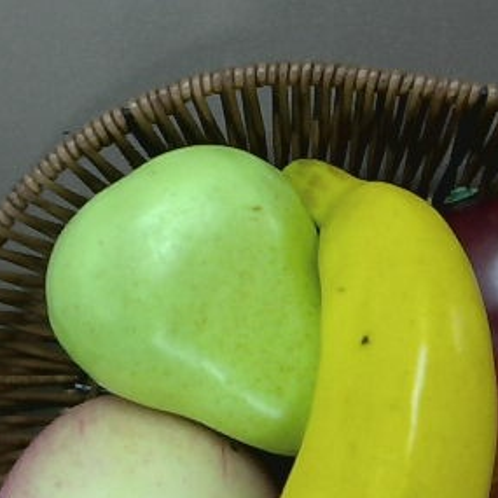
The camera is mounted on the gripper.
The physical width of the green fruit at (184, 299) comes out to 70 millimeters.
